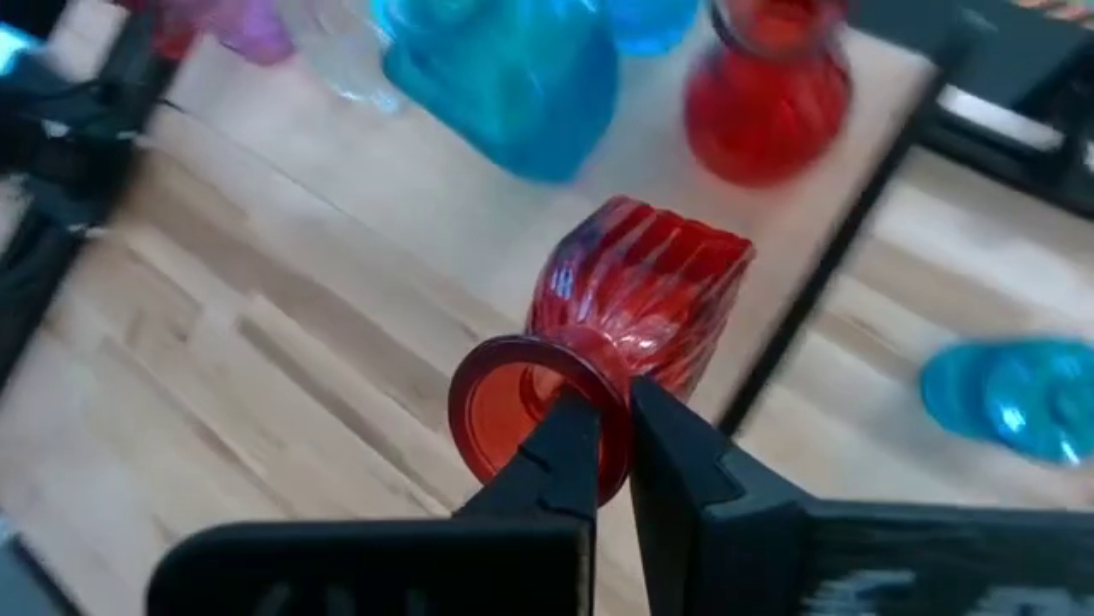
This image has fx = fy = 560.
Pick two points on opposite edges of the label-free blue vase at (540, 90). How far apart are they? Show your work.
True span: about 8.8 cm
Endpoints: (402, 90), (616, 90)
Apparent span = 616 - 402 = 214 px
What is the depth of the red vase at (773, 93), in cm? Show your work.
True span: about 6.4 cm
Endpoints: (686, 93), (850, 93)
Apparent span = 850 - 686 = 164 px
Distance = focal length * true span / apparent span = 560 * 6.4 / 164 = 21.9 cm
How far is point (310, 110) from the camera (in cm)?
33.2
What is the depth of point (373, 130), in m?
0.32
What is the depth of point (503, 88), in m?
0.19
